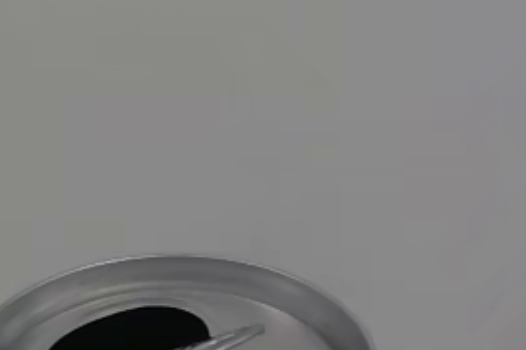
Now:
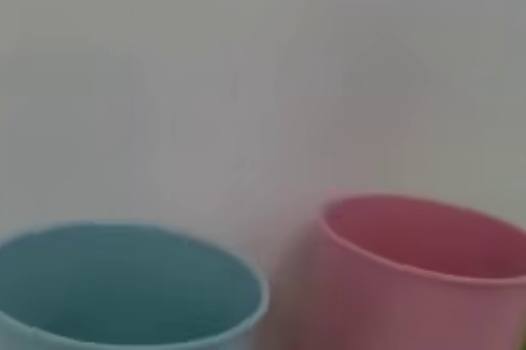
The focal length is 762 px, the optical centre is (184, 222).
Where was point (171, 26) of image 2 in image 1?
[387, 266]
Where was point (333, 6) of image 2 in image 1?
out of view
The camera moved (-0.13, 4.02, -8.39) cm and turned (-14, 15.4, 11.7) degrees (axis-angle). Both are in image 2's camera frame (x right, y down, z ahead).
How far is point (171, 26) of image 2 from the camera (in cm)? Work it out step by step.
In image 1: (387, 266)
Lens distortion: small
Corrected for the turn = (387, 266) rotated by (14, -15.4, -11.7) degrees = (165, 59)
Disparity in y = 59 − 26 = 33 px
Pixels from centre = 59 − 222 = -163 px
Depth = (focal length × move down − pixels from centre × move ahead) ÷ disparity = (762 × 4.02 − (-163) × (-8.39)) ÷ 33 = (3063.24 − 1367.57) ÷ 33 = 1695.67 ÷ 33 = 51.4 cm
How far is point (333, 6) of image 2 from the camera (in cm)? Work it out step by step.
In image 1: out of view, so can't triangulate
Depth ≈ 55.2 cm
